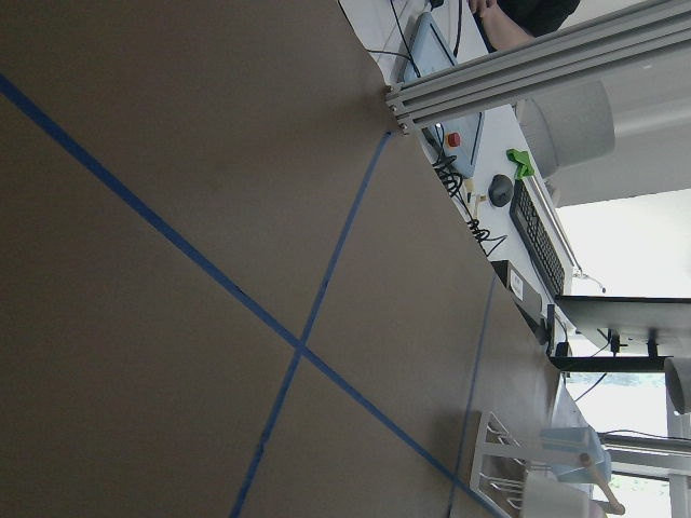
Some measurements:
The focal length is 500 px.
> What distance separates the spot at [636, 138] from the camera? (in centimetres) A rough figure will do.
roughly 237 centimetres
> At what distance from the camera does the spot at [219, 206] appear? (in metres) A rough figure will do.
roughly 0.46 metres
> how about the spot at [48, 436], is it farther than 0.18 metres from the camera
yes
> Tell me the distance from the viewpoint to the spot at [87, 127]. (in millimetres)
roughly 374 millimetres
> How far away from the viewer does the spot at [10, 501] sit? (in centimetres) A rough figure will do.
roughly 31 centimetres
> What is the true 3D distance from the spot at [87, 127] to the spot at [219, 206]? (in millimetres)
roughly 128 millimetres
